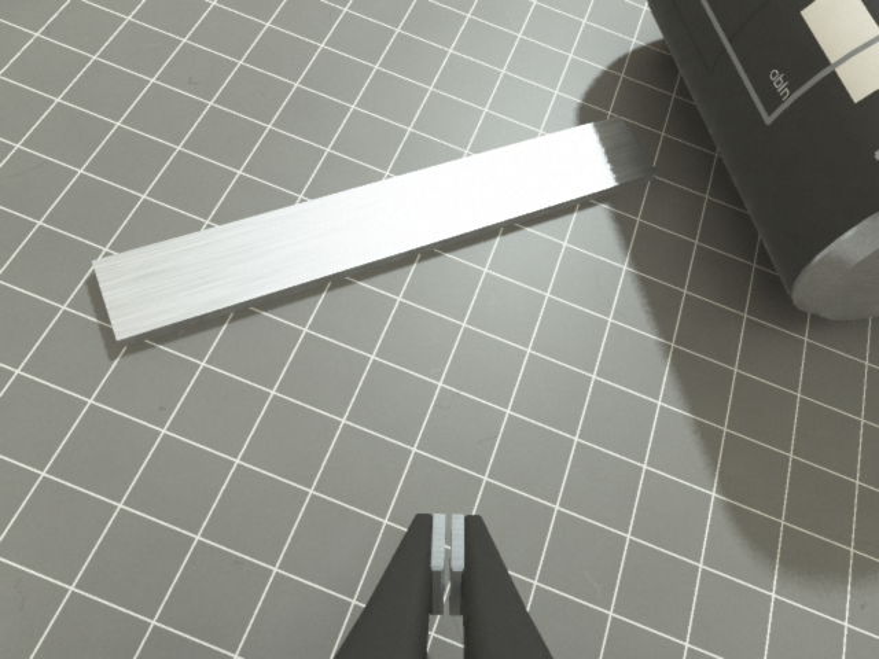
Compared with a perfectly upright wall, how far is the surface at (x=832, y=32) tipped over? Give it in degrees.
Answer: Around 34 deg
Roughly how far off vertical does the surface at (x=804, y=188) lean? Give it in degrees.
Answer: Around 3 deg
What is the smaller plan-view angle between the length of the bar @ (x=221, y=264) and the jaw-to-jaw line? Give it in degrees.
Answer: Around 27 deg
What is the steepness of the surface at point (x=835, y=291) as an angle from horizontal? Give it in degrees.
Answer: Around 90 deg
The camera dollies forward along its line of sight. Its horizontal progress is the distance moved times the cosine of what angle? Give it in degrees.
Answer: Around 63 deg
